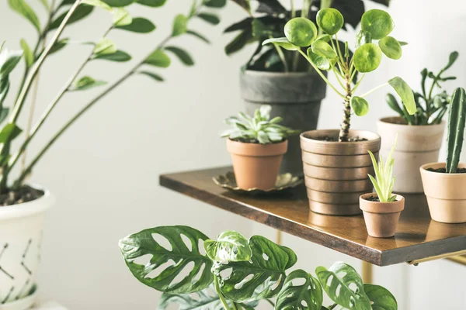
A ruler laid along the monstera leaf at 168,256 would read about 0.15 meters.
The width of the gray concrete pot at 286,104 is 0.14 meters.
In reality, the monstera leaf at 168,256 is 0.10 meters wide.
